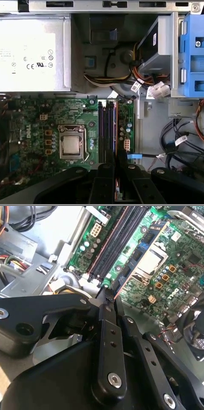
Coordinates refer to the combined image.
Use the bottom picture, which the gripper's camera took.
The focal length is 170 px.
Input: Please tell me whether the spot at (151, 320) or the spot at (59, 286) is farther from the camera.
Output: the spot at (151, 320)
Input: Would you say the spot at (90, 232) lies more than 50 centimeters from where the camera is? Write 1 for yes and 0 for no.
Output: 0
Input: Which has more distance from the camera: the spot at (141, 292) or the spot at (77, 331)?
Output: the spot at (141, 292)
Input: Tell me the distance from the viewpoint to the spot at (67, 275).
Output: about 32.3 centimeters
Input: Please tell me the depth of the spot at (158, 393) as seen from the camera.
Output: about 6.5 centimeters
